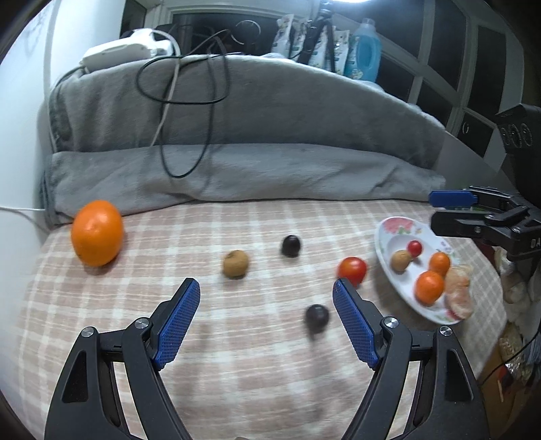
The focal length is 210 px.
[request] Working left-to-right across the frame, which of the red tomato at (352, 268) and the small tan fruit at (235, 262) gets handled last, the red tomato at (352, 268) or the small tan fruit at (235, 262)?
[reply] the red tomato
[request] If this shot were printed on clear film and looked at from the back, would the small tan fruit at (235, 262) appear on the left or right of the red tomato at (352, 268)?
[reply] right
[request] Suppose the picture is shown in a mirror. Does the white bowl at (393, 236) then appear on the left?
[reply] yes
